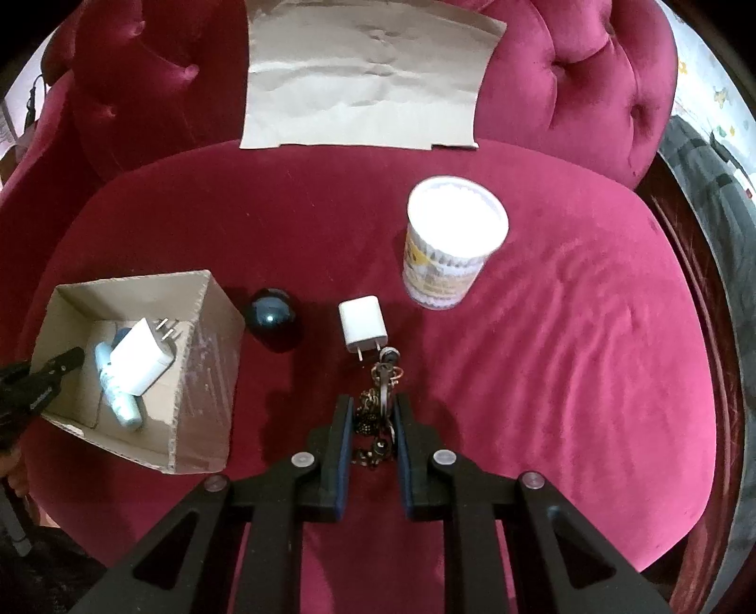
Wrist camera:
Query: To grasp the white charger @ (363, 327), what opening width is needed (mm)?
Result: Roughly 28mm.
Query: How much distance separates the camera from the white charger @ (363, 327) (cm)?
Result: Roughly 19.1cm.
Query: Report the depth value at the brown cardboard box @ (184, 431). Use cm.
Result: Roughly 12.0cm.
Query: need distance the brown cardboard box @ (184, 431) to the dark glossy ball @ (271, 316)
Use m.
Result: Roughly 0.090m.
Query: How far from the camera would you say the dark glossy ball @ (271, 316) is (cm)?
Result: Roughly 17.7cm.
